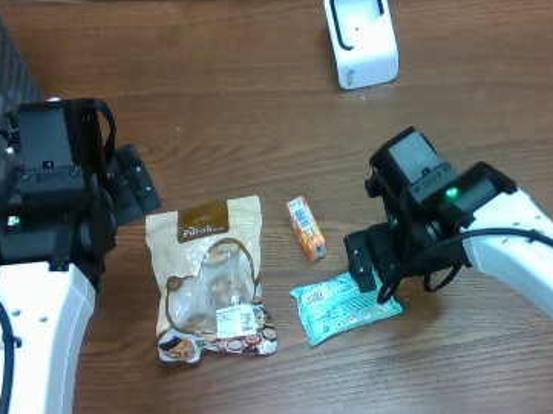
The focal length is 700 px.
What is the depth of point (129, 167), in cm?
69.9
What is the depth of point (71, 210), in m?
0.495
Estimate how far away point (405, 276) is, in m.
0.762
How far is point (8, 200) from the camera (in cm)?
65.7
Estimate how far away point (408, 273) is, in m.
0.764
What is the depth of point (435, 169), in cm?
66.4
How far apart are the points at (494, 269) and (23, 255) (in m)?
0.358
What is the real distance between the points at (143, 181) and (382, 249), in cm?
25.8
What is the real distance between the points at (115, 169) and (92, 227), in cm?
17.8
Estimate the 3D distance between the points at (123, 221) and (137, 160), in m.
0.066
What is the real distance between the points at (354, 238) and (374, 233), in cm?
2.6
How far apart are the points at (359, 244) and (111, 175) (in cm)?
26.9
